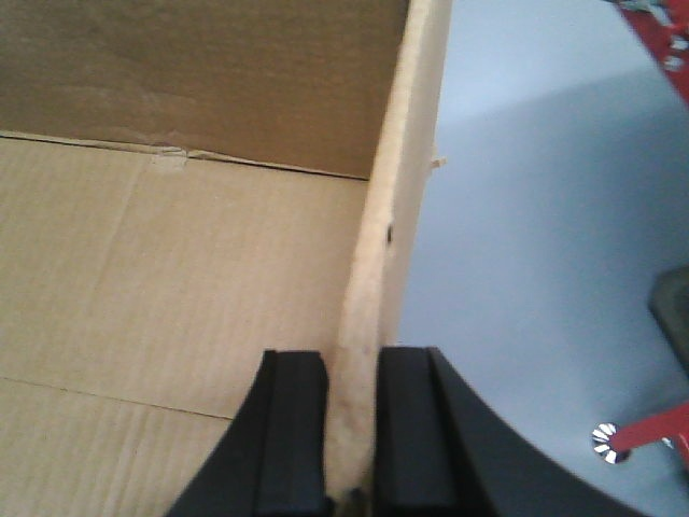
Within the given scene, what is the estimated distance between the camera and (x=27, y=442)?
279mm

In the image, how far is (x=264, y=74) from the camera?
0.263 m

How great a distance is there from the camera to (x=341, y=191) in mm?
322

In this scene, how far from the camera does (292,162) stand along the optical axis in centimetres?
32.8

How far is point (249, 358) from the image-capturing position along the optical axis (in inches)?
11.30

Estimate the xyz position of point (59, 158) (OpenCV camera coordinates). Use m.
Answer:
(-0.184, -0.053, 0.348)

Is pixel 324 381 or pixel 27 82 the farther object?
pixel 27 82

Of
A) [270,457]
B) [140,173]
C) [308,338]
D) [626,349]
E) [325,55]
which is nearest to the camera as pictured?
[270,457]

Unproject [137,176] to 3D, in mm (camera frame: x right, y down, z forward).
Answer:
(-131, -41, 339)

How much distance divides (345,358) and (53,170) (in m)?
0.315

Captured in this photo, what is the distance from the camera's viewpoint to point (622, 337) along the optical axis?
111.5 centimetres

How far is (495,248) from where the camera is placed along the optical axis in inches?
48.44

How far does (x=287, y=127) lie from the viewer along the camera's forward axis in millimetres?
298

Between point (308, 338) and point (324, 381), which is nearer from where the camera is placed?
point (324, 381)

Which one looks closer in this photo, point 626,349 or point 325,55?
point 325,55

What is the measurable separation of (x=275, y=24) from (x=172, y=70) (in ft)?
0.236

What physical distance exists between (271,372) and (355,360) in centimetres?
1.7

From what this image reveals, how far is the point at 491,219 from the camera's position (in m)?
1.268

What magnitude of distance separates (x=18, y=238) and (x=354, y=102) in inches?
8.75

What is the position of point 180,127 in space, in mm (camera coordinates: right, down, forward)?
(-98, -68, 321)

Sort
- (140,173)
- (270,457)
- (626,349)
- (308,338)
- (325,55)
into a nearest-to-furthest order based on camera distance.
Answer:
(270,457) → (325,55) → (308,338) → (140,173) → (626,349)

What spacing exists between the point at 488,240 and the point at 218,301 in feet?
3.365

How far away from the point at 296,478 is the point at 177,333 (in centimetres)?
23.5
